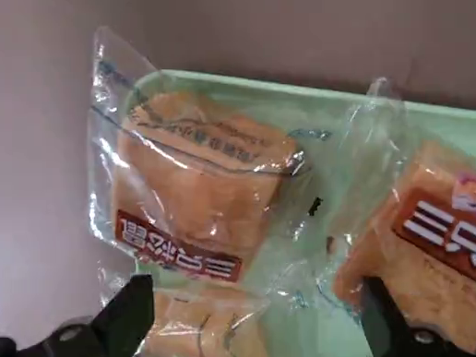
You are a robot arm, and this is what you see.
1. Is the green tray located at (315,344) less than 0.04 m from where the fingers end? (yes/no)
No.
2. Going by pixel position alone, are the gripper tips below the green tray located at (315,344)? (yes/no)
No.
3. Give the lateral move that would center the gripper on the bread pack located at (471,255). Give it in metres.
Right 0.079 m.
